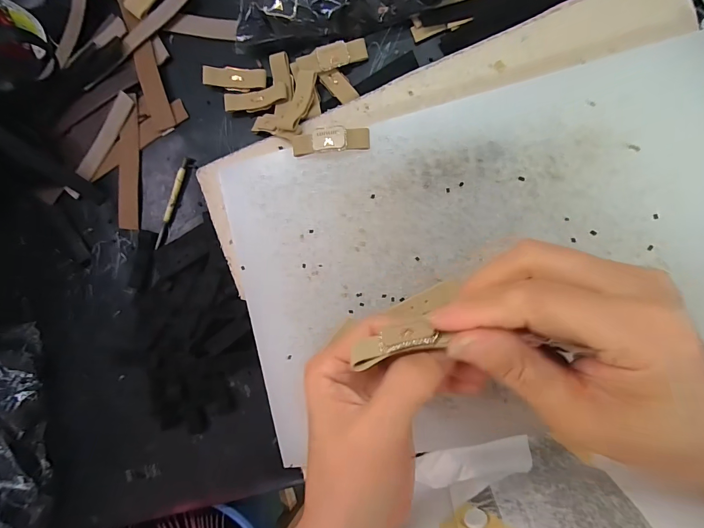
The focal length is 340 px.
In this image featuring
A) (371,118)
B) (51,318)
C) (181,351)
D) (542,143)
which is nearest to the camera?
(542,143)

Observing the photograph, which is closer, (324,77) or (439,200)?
(439,200)

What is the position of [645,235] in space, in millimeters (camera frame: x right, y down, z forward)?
(201, -19, 232)

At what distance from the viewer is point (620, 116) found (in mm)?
229

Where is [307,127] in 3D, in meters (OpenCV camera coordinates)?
(-0.037, -0.115, 0.284)

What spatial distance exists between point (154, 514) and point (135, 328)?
19.4cm

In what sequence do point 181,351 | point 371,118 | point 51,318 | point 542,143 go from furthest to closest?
point 51,318
point 181,351
point 371,118
point 542,143

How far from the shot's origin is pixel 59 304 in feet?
1.186

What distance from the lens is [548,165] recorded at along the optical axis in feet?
0.785

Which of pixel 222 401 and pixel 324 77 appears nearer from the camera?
pixel 324 77

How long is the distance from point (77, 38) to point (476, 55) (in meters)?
0.382

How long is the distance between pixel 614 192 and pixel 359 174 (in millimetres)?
179

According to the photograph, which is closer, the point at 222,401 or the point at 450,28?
the point at 450,28

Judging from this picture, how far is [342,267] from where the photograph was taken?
0.267 metres

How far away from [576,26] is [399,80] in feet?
0.431

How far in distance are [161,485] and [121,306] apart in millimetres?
189

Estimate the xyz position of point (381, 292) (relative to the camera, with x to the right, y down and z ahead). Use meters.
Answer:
(0.023, 0.022, 0.263)

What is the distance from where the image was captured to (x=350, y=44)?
0.956 feet

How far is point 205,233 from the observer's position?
1.034ft

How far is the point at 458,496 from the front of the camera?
0.208 metres

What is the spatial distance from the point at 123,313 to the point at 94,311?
0.106ft

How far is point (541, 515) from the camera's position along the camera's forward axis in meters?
0.178

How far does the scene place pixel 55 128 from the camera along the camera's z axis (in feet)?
1.080
